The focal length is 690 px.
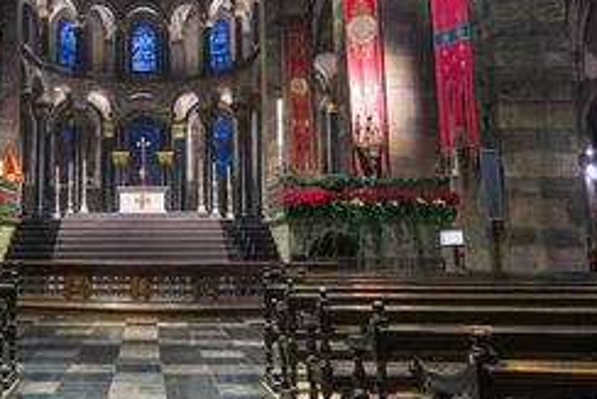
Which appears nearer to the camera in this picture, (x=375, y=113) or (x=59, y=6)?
(x=375, y=113)

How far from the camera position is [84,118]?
29679mm

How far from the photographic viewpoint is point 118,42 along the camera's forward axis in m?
30.2

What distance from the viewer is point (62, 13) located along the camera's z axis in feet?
94.2

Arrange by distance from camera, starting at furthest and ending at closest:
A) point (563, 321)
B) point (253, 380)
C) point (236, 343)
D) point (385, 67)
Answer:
point (385, 67) → point (236, 343) → point (253, 380) → point (563, 321)

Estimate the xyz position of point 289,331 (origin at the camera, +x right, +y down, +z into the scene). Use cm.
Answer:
(-11, 97, 549)

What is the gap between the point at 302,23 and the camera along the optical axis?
72.6ft

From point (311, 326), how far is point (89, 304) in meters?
5.85

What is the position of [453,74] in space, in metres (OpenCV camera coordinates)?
(2.09, -1.80, 10.44)

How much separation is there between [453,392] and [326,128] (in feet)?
81.0

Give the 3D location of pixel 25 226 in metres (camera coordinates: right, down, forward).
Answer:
(-6.48, 0.69, 15.77)

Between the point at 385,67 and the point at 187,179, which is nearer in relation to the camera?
the point at 385,67

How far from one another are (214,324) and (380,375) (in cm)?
661

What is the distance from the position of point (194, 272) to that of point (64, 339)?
8.94 feet

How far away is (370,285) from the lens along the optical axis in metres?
5.91

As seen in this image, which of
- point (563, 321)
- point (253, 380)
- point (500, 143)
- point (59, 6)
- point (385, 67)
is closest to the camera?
point (563, 321)

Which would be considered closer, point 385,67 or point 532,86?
point 532,86

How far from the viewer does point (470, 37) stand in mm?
10032

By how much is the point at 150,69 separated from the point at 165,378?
26.6 metres

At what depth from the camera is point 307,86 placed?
21.8m

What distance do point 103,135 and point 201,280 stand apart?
68.7ft

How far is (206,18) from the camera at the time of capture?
1193 inches

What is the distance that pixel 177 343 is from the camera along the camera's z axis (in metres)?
7.86
